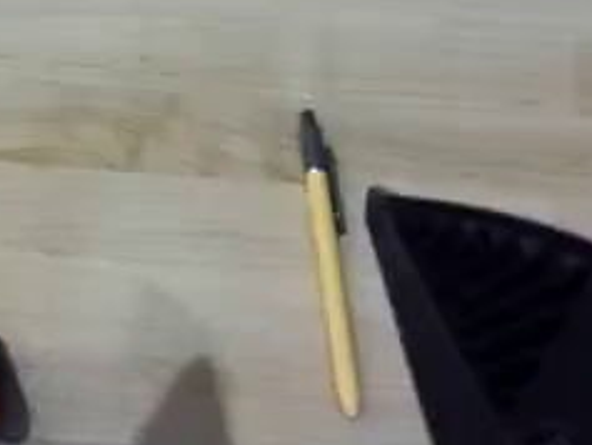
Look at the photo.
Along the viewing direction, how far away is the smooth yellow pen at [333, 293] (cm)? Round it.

43 cm

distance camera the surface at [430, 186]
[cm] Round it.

45 cm

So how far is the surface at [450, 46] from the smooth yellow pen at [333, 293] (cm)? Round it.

15 cm

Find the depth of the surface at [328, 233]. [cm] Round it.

43 cm

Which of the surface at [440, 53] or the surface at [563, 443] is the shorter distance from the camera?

the surface at [563, 443]

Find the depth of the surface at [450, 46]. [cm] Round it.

48 cm

